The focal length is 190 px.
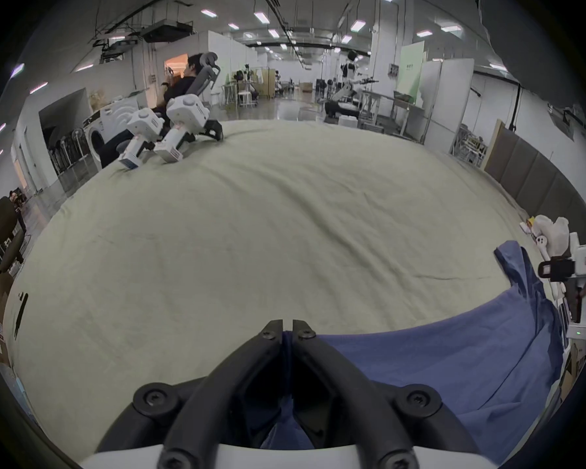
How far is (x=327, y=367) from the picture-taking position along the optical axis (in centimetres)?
6.1

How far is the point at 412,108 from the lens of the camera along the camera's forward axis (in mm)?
2750

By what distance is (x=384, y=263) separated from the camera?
0.683 feet

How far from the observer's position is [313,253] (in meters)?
0.215

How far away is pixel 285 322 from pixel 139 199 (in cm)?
37.0

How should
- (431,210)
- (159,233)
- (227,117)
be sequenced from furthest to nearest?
(227,117)
(431,210)
(159,233)

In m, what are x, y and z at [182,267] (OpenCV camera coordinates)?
(-0.130, 0.037, 0.191)

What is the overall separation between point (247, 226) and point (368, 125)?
3834 mm

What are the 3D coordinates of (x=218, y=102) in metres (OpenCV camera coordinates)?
(-2.360, -4.313, 4.700)

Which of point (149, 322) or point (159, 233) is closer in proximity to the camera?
point (149, 322)

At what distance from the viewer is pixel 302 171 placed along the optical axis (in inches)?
14.26

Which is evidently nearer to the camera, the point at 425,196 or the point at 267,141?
the point at 425,196

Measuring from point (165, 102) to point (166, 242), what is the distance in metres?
1.350

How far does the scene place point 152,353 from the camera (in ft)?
0.385

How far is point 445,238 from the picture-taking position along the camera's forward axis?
0.250 metres

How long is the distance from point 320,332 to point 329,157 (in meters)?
0.401

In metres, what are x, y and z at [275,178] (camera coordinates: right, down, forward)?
(-0.032, -0.106, 0.338)

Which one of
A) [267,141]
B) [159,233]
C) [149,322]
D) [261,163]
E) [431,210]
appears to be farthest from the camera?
[267,141]

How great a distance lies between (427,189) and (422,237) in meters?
0.210

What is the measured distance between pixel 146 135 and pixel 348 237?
694mm

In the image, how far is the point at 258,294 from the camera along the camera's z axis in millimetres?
175

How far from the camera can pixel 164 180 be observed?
341mm

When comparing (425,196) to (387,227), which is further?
(425,196)
